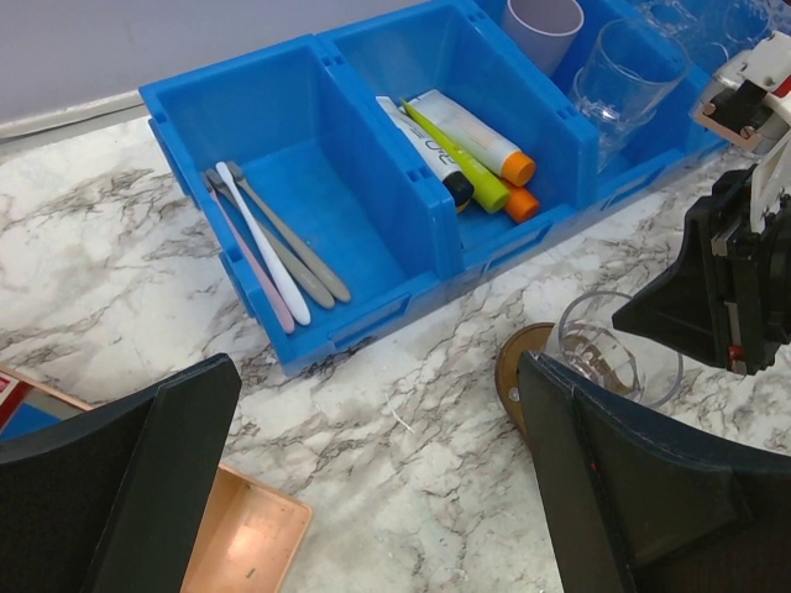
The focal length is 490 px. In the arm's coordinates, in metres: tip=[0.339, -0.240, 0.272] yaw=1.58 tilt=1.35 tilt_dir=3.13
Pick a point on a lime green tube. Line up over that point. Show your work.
Lime green tube: at (490, 194)
Spot straight below the gripper: (351, 476)
Offset right in the picture ~ 0.118 m
Offset up in the picture ~ 0.246 m
Picture right, in the arm's axes = (cos(yaw), sin(yaw)) = (cos(1.58), sin(1.58)) = (-0.009, 1.000)
Picture up, in the arm's axes = (-sin(yaw), cos(yaw)) = (-1.000, -0.009)
Move = offset right * picture right + offset up * picture up = 0.118 * (-0.009, 1.000) + 0.246 * (-1.000, -0.009) = (-0.247, 0.116) m
New position = tip + move = (0.339, -0.240) + (-0.247, 0.116) = (0.092, -0.124) m
Distance to move = sqrt((-0.247)**2 + 0.116**2) = 0.273 m
Lined up before moving (within 0.02 m)? 0.273 >= 0.02, so no
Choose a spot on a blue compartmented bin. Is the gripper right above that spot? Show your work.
Blue compartmented bin: at (287, 110)
Spot straight below the gripper: (351, 476)
Offset right in the picture ~ -0.075 m
Offset up in the picture ~ 0.318 m
Picture right, in the arm's axes = (cos(yaw), sin(yaw)) = (cos(1.58), sin(1.58)) = (-0.009, 1.000)
Picture up, in the arm's axes = (-sin(yaw), cos(yaw)) = (-1.000, -0.009)
Move = offset right * picture right + offset up * picture up = -0.075 * (-0.009, 1.000) + 0.318 * (-1.000, -0.009) = (-0.317, -0.078) m
New position = tip + move = (0.339, -0.240) + (-0.317, -0.078) = (0.022, -0.318) m
Distance to move = sqrt((-0.317)**2 + (-0.078)**2) = 0.326 m
Lined up (within 0.02 m)? 0.326 >= 0.02, so no
